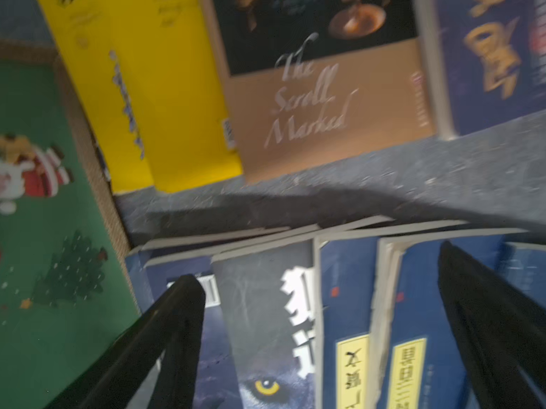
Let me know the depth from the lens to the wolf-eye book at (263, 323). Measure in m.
about 0.200 metres
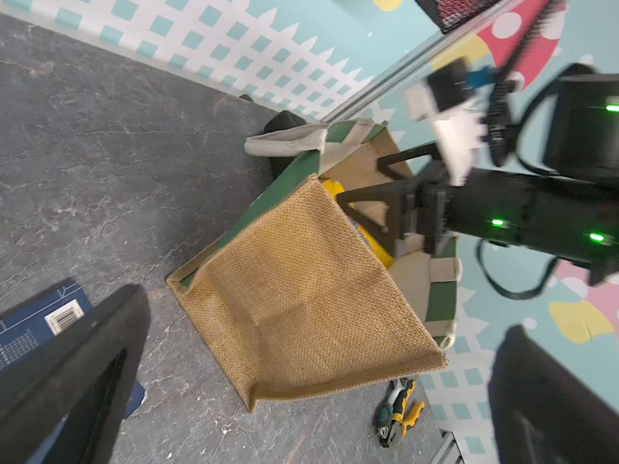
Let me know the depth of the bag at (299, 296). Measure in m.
about 0.323 metres
